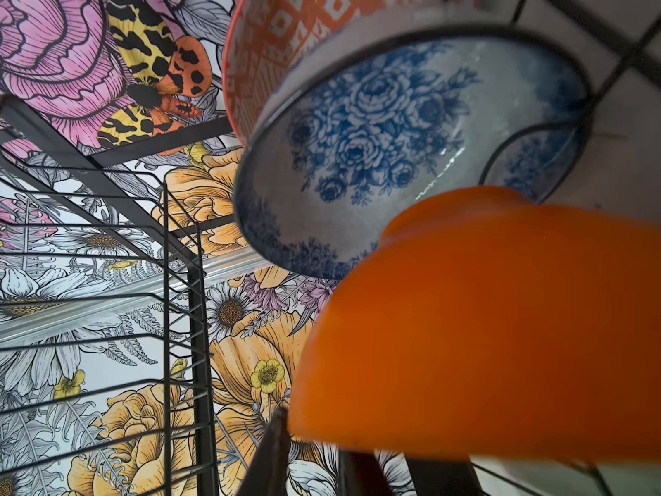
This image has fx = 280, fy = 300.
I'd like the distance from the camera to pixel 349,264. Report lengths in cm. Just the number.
16.2
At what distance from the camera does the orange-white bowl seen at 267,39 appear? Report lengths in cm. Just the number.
10.9
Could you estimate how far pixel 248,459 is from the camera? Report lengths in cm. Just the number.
6.5
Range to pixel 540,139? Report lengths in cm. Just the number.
10.3
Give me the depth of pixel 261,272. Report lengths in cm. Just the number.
59.4
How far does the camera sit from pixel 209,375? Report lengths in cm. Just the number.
26.1
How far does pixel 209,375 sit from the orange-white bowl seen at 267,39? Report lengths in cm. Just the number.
26.2
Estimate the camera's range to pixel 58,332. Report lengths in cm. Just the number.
55.6
